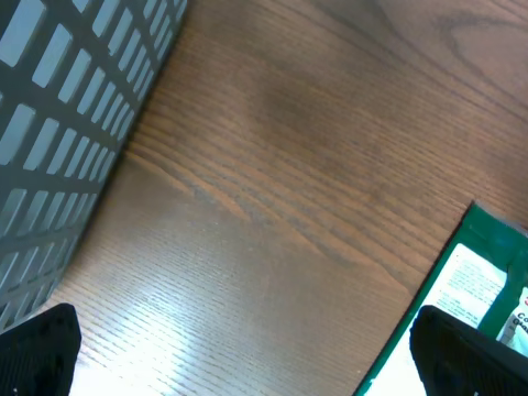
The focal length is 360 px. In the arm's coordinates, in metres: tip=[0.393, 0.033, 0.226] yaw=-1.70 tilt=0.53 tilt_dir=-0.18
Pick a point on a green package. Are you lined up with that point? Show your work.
Green package: at (502, 282)
Where the gripper would land: (232, 254)
Offset right in the image ≈ 0.247 m
Offset up in the image ≈ -0.021 m
Image right, in the arm's axes = (cos(yaw), sin(yaw)) = (cos(-1.70), sin(-1.70)) = (-0.129, -0.992)
Image up, in the arm's axes = (-sin(yaw), cos(yaw)) = (0.992, -0.129)
Move = offset right · image right + offset up · image up = 0.247 · (-0.129, -0.992) + (-0.021) · (0.992, -0.129) = (-0.053, -0.242) m
Goal = tip + move = (0.393, 0.033) + (-0.053, -0.242) = (0.340, -0.209) m
Distance to move = √((-0.053)² + (-0.242)²) = 0.248 m
Lined up (within 0.02 m)? 0.248 ≥ 0.02, so no
